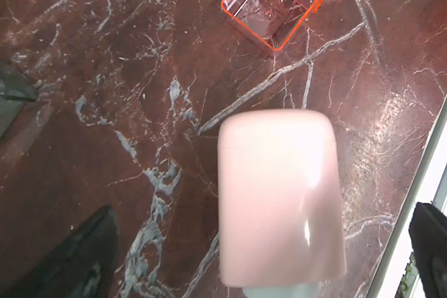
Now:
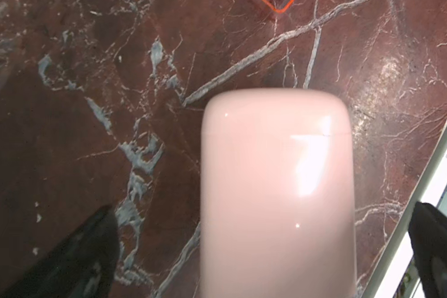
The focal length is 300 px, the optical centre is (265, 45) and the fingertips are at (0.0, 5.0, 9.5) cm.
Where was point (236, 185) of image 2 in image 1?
[246, 185]
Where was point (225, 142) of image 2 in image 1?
[236, 152]
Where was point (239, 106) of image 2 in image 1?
[246, 123]
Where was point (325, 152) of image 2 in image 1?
[319, 157]
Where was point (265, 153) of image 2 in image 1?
[269, 158]
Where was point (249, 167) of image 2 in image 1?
[256, 170]
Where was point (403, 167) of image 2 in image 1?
[392, 181]
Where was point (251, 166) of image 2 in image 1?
[258, 169]
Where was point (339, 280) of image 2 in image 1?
[334, 262]
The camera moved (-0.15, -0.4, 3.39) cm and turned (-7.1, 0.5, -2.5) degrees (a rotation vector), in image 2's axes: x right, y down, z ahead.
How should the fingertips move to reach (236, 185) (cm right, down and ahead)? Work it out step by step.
In image 1: (246, 185)
Lens distortion: small
Corrected for the turn = (246, 185) rotated by (7.1, -0.5, 2.5) degrees = (239, 141)
Disparity in y = 141 - 185 = -44 px
Pixels from centre = 141 - 45 = 96 px
Depth = (focal length * move down - pixels from centre * move ahead) / disparity = (300 * (-0.4) - 96 * 3.39) / (-44) = (-120 - 325.44) / (-44) = -445.44 / (-44) = 10.1 cm
Right of the camera ≈ -1.0 cm
Down from the camera ≈ 4.4 cm
From the fingertips = (right, down, depth) - fingertips = (-1.0, 4.4, 10.1) - (0.0, 5.0, 9.5) = (-1.0, -0.6, 0.6) cm
Between the fingers? maybe
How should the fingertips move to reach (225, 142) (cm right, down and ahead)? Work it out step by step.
In image 1: (236, 152)
Lens distortion: small
Corrected for the turn = (236, 152) rotated by (7.1, -0.5, 2.5) degrees = (231, 110)
Disparity in y = 110 - 142 = -32 px
Pixels from centre = 110 - 45 = 65 px
Depth = (focal length * move down - pixels from centre * move ahead) / disparity = (300 * (-0.4) - 65 * 3.39) / (-32) = (-120 - 220.35) / (-32) = -340.35 / (-32) = 10.6 cm
Right of the camera ≈ -1.4 cm
Down from the camera ≈ 3.2 cm
From the fingertips = (right, down, depth) - fingertips = (-1.4, 3.2, 10.6) - (0.0, 5.0, 9.5) = (-1.4, -1.8, 1.1) cm
Between the fingers? no
